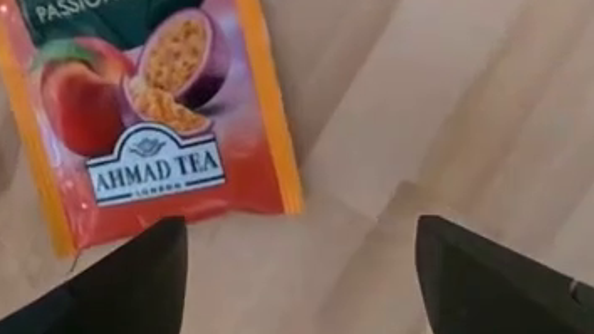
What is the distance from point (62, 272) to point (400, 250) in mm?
87

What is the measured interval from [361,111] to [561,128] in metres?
0.044

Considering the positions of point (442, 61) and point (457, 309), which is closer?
point (457, 309)

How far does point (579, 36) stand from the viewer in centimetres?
12.0

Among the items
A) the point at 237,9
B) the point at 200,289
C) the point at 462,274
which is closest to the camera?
the point at 462,274

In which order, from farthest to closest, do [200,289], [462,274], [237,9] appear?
[200,289] → [237,9] → [462,274]

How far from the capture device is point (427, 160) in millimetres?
129

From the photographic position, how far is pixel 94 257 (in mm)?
138

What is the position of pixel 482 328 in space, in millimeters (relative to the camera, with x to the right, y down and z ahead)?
(28, 24, 85)

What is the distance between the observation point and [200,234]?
0.136 meters

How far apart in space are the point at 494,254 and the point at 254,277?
0.217ft

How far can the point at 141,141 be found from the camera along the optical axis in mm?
125

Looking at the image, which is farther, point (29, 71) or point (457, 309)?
point (29, 71)

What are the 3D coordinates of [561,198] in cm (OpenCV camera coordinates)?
(6.1, 0.7, 13.0)

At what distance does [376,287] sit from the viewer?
13.8 cm

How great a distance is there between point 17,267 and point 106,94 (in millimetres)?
57

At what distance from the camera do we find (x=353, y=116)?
0.415 feet

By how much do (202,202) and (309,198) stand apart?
0.026 m

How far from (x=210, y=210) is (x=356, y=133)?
0.128 ft

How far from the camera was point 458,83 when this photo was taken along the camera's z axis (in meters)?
0.123

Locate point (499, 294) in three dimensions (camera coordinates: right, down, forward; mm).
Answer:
(28, 18, 79)

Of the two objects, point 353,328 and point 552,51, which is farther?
point 353,328

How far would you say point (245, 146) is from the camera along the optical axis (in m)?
0.125
